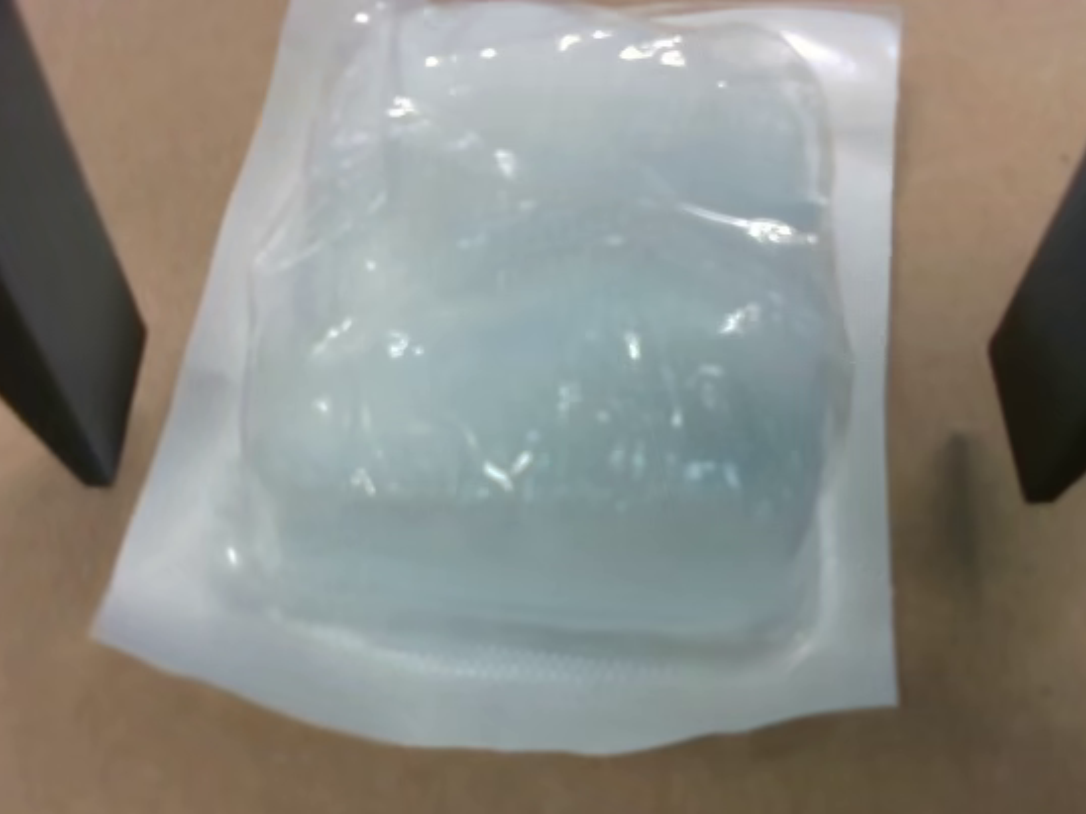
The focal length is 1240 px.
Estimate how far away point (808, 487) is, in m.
0.101
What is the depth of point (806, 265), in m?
0.103
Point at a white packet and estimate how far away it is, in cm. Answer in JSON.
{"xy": [509, 528], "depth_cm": 10.2}
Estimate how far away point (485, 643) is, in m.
0.114
